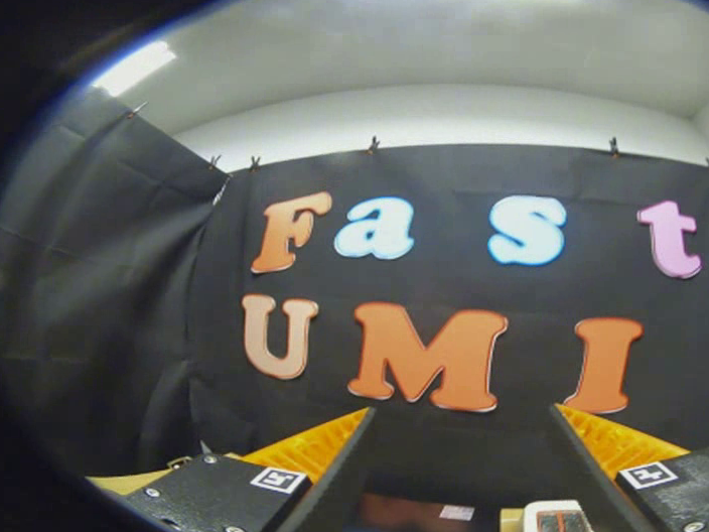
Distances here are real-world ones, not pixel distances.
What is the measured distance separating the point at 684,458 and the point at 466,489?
804 millimetres

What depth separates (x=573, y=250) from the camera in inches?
26.29

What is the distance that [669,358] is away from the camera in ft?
1.59

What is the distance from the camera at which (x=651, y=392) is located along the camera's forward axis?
1.581ft

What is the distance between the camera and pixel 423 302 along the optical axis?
0.78 m

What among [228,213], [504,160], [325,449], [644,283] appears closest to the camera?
[325,449]

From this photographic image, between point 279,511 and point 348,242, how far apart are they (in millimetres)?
877

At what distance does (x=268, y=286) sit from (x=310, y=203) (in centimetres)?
32.1

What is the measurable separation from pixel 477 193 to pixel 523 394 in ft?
1.96

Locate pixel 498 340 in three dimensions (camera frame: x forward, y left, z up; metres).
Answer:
(0.679, -0.320, -0.193)

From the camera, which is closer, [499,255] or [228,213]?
[499,255]

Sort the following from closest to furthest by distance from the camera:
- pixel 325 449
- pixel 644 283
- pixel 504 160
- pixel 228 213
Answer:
pixel 325 449 → pixel 644 283 → pixel 504 160 → pixel 228 213

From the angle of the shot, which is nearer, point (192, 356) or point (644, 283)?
point (644, 283)

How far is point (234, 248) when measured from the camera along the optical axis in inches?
44.52

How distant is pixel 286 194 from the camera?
1.10 m

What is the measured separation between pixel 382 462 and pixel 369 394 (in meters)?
0.22

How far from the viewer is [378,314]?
2.676ft

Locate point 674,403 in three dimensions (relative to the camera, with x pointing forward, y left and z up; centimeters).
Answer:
(44.0, -73.9, -37.9)

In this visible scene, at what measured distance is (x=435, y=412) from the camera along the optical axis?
0.69 m

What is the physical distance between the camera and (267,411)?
910mm

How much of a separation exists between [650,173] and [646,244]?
28.2 cm

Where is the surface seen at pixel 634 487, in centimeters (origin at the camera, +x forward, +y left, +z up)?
(4.1, -6.4, -6.4)

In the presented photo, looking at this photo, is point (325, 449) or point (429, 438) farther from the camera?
point (429, 438)
